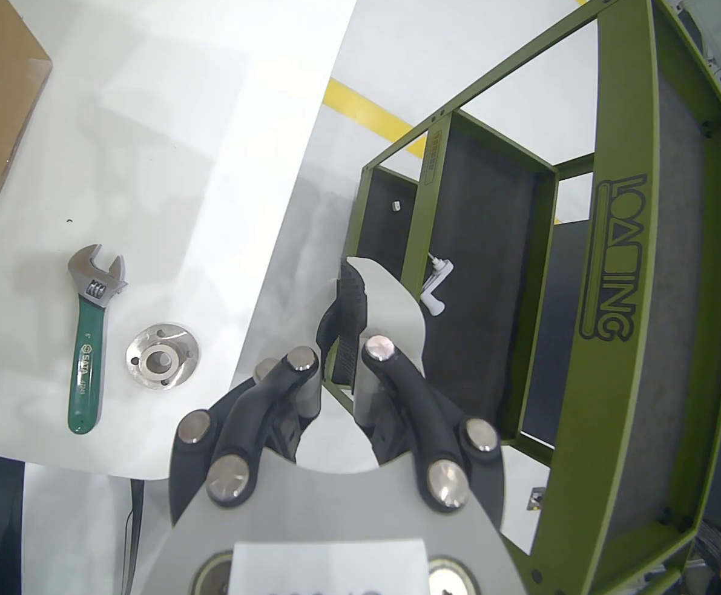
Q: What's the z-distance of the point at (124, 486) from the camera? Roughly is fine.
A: I'd say 71 centimeters.
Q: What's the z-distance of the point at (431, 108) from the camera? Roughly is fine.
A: I'd say 109 centimeters.
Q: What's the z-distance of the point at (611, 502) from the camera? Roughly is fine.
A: I'd say 25 centimeters.
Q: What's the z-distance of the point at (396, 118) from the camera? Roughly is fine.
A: I'd say 102 centimeters.
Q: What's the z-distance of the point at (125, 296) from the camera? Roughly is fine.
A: I'd say 23 centimeters.
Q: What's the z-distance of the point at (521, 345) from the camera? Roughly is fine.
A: I'd say 70 centimeters.
